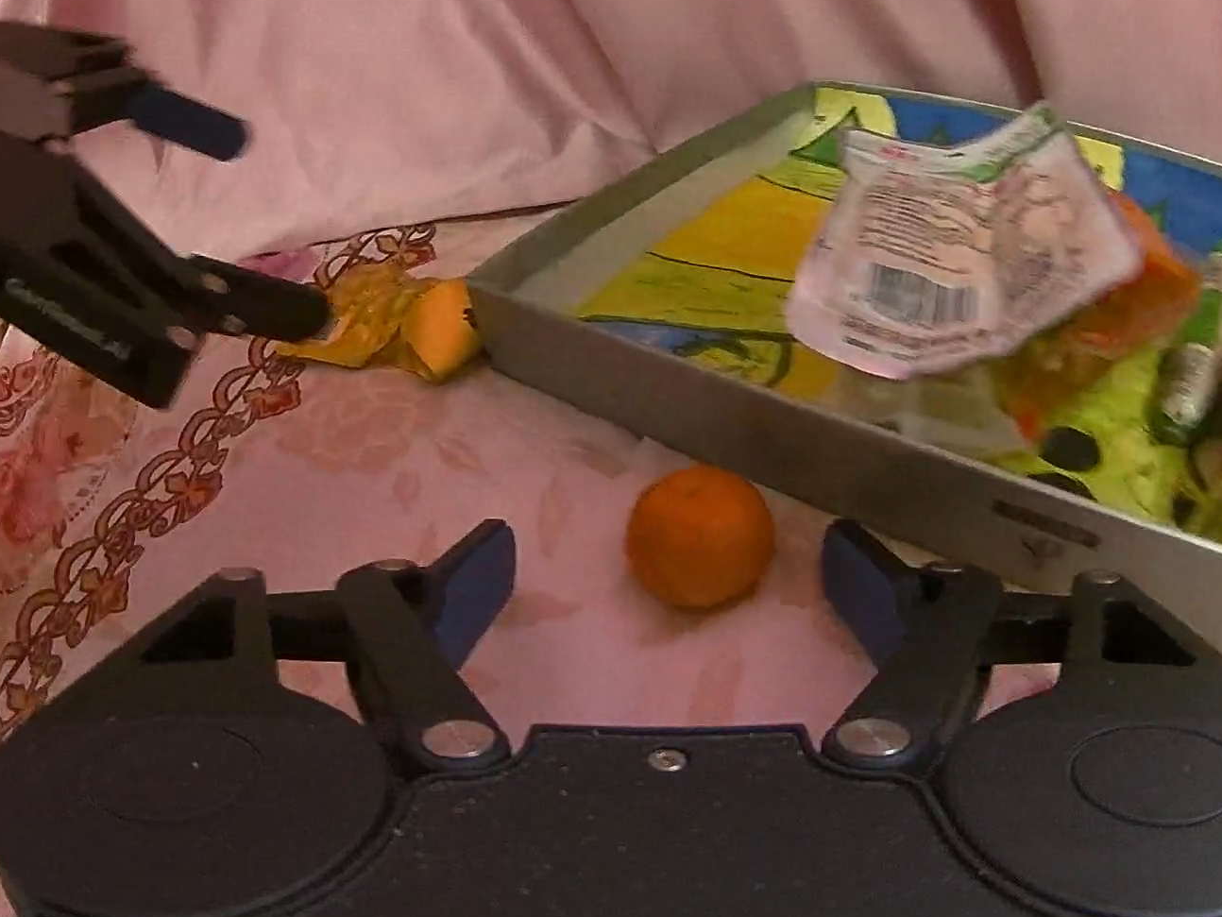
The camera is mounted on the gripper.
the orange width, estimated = 3.3 centimetres
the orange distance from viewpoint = 14.8 centimetres
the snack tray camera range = 15.1 centimetres
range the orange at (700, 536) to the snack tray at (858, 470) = 3.8 centimetres
